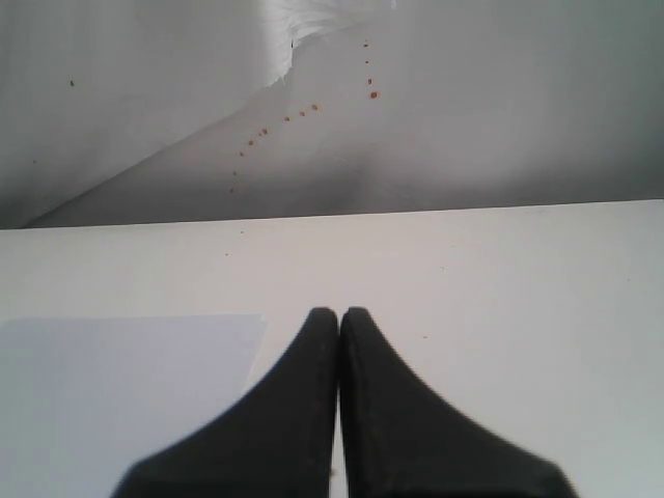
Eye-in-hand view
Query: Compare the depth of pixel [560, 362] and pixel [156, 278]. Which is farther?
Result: pixel [156, 278]
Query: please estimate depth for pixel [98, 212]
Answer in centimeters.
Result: 82.7 cm
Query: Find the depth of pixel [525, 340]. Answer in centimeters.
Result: 45.5 cm
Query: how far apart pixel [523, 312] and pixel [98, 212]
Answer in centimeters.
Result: 66.1 cm
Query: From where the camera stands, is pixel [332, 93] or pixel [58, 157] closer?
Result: pixel [332, 93]
